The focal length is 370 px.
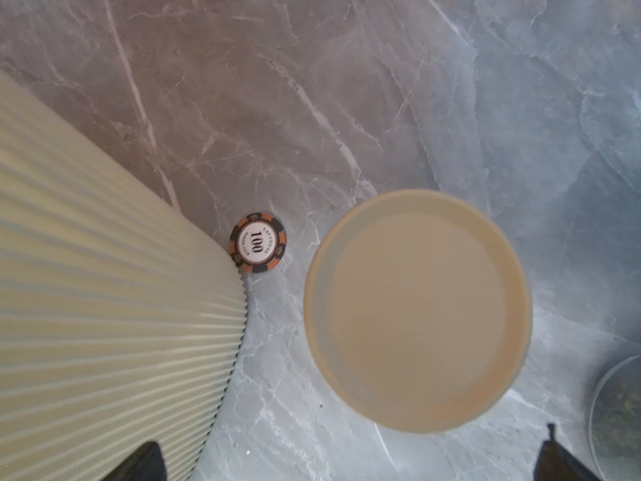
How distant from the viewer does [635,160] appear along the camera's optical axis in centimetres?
23.5

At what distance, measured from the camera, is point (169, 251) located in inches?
6.29

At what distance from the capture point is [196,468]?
24.1 centimetres

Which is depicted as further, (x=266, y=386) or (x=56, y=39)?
(x=56, y=39)

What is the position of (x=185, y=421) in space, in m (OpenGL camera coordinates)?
(-0.070, -0.088, -0.199)

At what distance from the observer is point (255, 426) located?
0.788ft

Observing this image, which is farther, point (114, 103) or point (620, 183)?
point (114, 103)

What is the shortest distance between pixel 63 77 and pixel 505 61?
1.152ft

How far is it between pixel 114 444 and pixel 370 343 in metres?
0.098

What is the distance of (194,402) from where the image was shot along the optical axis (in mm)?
204

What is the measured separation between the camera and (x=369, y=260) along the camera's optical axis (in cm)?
13.8

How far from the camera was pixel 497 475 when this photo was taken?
0.210 metres

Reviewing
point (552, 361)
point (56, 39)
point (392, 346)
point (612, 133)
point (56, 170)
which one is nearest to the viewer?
point (56, 170)

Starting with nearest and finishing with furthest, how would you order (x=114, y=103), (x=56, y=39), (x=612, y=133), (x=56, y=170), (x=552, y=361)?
(x=56, y=170)
(x=552, y=361)
(x=612, y=133)
(x=114, y=103)
(x=56, y=39)

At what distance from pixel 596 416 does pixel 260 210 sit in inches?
9.40

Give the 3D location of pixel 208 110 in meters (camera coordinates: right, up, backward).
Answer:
(-0.085, 0.093, -0.298)

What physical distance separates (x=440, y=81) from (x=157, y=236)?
0.222 metres

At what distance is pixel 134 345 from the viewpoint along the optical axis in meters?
0.135

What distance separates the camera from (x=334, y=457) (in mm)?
228

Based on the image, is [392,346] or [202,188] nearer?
[392,346]

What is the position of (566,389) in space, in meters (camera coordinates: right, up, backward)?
(0.150, -0.084, -0.213)

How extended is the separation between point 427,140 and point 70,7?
0.324m

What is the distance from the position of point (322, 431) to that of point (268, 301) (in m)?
0.085
